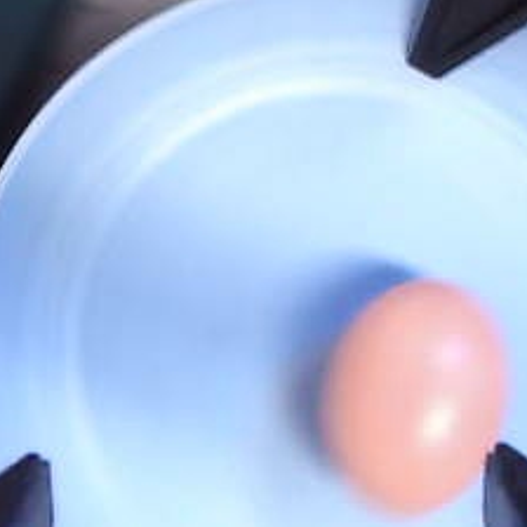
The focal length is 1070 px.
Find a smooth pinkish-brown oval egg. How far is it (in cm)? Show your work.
Location: (412, 391)
Edge pixels: (415, 281), (415, 511)
Span in the image = 511 - 281 = 230 px
Physical span ≈ 5.8 cm
Depth = focal length * physical span / span in the image = 1070 * 5.8 / 230 = 27.0 cm
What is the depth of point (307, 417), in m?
0.294
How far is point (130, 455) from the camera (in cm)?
29.1
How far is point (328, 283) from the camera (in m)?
0.303
